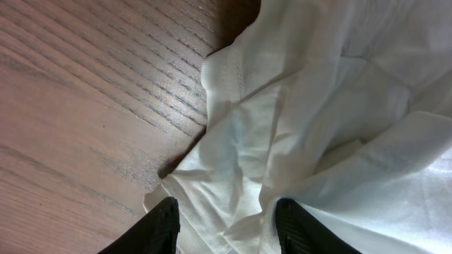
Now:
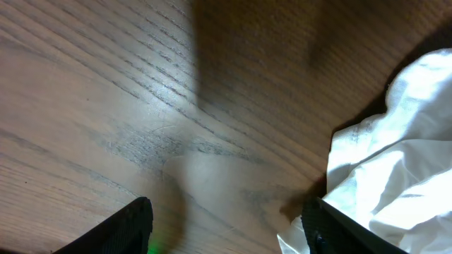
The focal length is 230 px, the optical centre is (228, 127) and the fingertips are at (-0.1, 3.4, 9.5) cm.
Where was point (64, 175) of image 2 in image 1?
[79, 199]
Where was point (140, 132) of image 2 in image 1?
[156, 160]
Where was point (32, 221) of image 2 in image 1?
[45, 241]
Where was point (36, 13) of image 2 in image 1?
[56, 41]
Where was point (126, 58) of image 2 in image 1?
[144, 86]
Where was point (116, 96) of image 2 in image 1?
[132, 124]
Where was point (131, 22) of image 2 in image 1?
[151, 50]
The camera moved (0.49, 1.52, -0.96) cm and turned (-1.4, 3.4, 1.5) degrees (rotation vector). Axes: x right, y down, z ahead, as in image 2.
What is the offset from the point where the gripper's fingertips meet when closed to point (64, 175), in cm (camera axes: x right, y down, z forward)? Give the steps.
Match in image 1: (79, 199)
Lens distortion: small
Corrected for the turn = (79, 199) rotated by (1.4, -3.4, -1.5) degrees = (62, 200)
Shift in y = 200 - 175 = 25 px
Pixels from centre = 200 - 127 = 73 px
Depth = (focal length * move down - pixels from centre * move ahead) / shift = (230 * 1.52 - 73 * (-0.96)) / 25 = (349.6 - (-70.08)) / 25 = 419.68 / 25 = 16.8 cm
Right of the camera ~ -12.1 cm
Down from the camera ~ 3.6 cm
Offset = (right, down, depth) - fingertips = (-12.1, 3.6, 16.8) - (-0.1, 3.4, 9.5) = (-12.0, 0.2, 7.3) cm
Between the fingers? no
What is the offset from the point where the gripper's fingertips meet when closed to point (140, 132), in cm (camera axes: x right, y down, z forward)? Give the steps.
Match in image 1: (156, 160)
Lens distortion: small
Corrected for the turn = (156, 160) rotated by (1.4, -3.4, -1.5) degrees = (142, 157)
Shift in y = 157 - 132 = 25 px
Pixels from centre = 157 - 127 = 30 px
Depth = (focal length * move down - pixels from centre * move ahead) / shift = (230 * 1.52 - 30 * (-0.96)) / 25 = (349.6 - (-28.8)) / 25 = 378.4 / 25 = 15.1 cm
Right of the camera = (x - centre x) * depth / focal length = (140 - 228) * 15.1 / 230 = -5.8 cm
Down from the camera = (y - centre y) * depth / focal length = (132 - 127) * 15.1 / 230 = 0.3 cm
Offset = (right, down, depth) - fingertips = (-5.8, 0.3, 15.1) - (-0.1, 3.4, 9.5) = (-5.7, -3.1, 5.6) cm
Between the fingers? no
